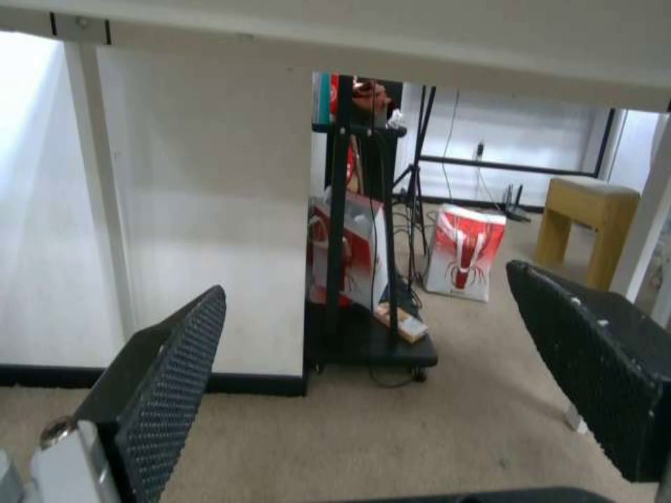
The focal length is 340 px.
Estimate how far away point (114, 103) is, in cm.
73.1
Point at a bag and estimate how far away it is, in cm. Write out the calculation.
Location: (467, 238)
Endpoints: (430, 245), (492, 259)
Apparent size = √((492 - 430)² + (259 - 245)²) = 64 px
Physical size ≈ 26.9 cm
Depth = focal length × physical size / apparent size = 340 × 26.9 / 64 = 142.9 cm
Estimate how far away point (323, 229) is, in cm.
106.9
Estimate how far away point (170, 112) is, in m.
0.75
